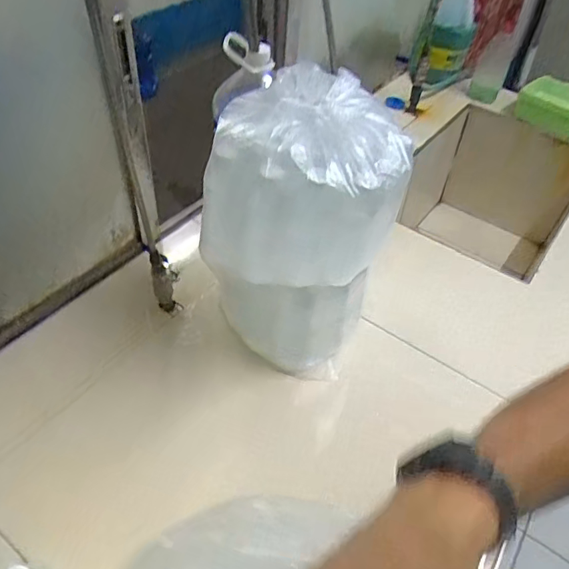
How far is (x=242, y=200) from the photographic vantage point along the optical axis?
627mm

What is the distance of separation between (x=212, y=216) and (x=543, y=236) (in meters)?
1.752

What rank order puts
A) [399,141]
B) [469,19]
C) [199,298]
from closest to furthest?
[399,141] < [199,298] < [469,19]

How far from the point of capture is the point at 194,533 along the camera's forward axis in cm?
35.0

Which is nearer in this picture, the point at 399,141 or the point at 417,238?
the point at 399,141

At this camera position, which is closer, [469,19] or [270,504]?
[270,504]

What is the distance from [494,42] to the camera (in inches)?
85.42

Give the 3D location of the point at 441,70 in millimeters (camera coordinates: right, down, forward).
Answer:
(565, -769, 1847)

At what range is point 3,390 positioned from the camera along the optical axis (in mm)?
842

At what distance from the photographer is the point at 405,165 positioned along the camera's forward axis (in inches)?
25.34

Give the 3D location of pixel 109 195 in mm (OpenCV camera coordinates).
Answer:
(-300, -153, 881)

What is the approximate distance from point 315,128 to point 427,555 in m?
0.484

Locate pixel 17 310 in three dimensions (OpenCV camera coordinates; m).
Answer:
(-0.444, 0.044, 0.853)

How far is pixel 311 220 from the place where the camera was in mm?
632

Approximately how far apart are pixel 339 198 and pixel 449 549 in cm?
41.6

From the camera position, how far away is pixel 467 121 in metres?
1.644

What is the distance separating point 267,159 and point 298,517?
0.374 m

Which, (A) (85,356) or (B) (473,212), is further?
(B) (473,212)

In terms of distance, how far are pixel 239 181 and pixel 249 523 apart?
378 millimetres

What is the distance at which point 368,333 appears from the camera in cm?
93.5

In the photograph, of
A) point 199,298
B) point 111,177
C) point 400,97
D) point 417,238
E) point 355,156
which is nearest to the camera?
point 355,156

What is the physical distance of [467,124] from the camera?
164.8cm

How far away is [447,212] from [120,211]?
152.2cm
